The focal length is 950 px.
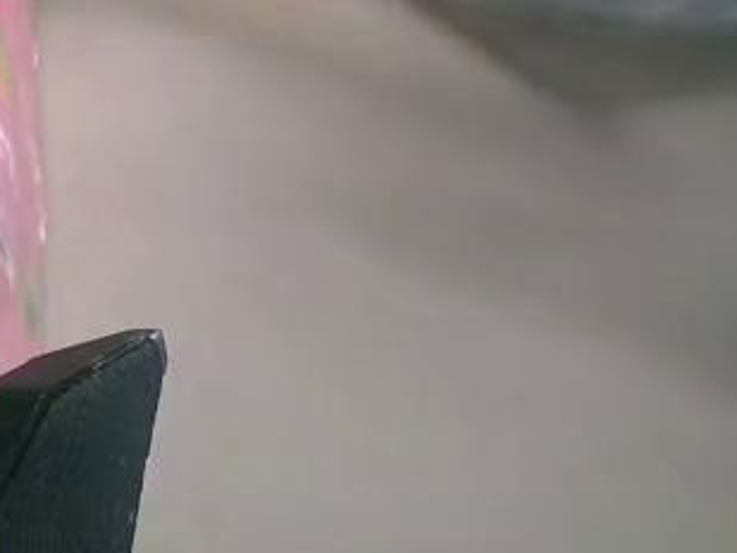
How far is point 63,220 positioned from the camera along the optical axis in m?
0.246

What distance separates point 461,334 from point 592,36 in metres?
0.142

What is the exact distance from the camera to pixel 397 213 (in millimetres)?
258

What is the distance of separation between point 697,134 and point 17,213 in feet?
0.656

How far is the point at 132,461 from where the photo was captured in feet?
0.306

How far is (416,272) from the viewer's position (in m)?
0.244

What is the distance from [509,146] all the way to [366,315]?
8.0 centimetres

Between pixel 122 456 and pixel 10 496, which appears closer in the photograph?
pixel 10 496

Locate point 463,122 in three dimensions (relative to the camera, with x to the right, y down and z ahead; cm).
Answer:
(2.9, -4.6, 28.6)

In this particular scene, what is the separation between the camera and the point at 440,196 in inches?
10.38

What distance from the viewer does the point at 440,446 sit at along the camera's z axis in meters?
0.210

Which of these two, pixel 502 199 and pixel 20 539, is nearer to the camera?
pixel 20 539

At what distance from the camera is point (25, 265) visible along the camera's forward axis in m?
0.215

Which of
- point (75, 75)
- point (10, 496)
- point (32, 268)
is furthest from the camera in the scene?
point (75, 75)

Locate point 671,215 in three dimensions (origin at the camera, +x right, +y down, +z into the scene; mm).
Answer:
(87, -17, 268)

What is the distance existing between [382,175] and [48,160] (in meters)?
0.092

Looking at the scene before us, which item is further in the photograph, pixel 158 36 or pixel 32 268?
pixel 158 36

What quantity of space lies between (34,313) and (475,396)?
103 millimetres

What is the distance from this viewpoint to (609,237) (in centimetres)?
26.0

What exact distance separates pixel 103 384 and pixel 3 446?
0.016 meters

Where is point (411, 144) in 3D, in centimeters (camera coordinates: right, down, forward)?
(1.3, -3.9, 27.7)

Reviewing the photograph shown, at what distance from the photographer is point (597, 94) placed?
0.301 m

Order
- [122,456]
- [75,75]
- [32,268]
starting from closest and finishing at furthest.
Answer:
[122,456] → [32,268] → [75,75]
